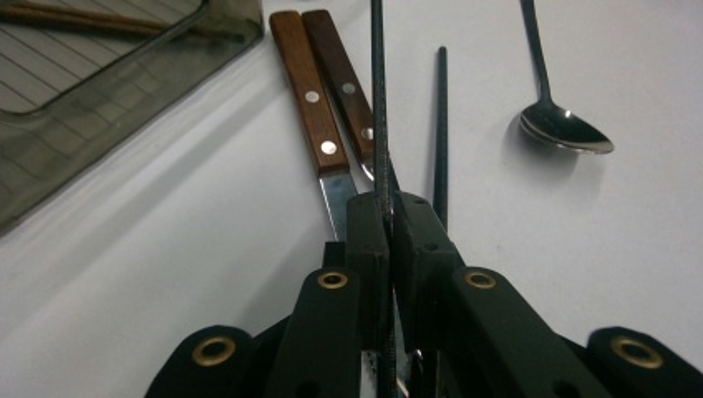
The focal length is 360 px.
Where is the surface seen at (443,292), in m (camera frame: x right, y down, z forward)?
(0.019, 0.019, 0.075)

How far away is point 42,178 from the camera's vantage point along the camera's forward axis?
12.3cm

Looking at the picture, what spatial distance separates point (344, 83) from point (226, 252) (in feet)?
0.29

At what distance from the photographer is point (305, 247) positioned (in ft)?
0.43

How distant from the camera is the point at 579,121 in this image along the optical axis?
0.552 feet

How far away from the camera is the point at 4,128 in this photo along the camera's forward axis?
0.345 ft

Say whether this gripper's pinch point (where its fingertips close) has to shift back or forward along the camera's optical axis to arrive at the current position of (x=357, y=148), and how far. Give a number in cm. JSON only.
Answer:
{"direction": "forward", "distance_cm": 3.4}

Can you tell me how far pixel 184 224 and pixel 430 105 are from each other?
122 mm

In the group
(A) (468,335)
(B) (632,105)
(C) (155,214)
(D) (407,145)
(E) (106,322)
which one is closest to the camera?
(A) (468,335)

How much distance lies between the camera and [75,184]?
0.14 m

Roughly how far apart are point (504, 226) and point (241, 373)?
0.401ft

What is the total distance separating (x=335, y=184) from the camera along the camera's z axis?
14.0 cm

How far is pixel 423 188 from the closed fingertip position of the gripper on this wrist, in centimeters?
4.4

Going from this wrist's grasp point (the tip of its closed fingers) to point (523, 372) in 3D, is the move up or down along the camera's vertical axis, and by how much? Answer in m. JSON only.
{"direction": "down", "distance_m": 0.016}

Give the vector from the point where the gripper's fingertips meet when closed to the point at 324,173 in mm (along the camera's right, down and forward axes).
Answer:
(-20, -18, 28)

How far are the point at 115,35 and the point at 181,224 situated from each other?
0.11 m

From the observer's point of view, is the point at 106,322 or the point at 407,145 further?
the point at 407,145

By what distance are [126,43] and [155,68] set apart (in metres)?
0.06

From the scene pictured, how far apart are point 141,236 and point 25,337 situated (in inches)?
1.66

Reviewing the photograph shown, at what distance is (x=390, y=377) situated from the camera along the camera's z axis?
0.09 m

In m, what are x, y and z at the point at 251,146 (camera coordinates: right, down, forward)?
(-0.043, -0.022, 0.153)

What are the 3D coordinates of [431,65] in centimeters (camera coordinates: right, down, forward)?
(4.3, -7.1, 19.1)

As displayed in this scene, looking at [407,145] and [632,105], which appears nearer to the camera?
[407,145]

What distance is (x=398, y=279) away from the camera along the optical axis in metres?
0.09

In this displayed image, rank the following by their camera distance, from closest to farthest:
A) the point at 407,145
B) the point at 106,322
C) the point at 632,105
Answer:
1. the point at 106,322
2. the point at 407,145
3. the point at 632,105

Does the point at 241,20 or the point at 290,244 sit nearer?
the point at 290,244

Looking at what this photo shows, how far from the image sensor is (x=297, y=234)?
0.442ft
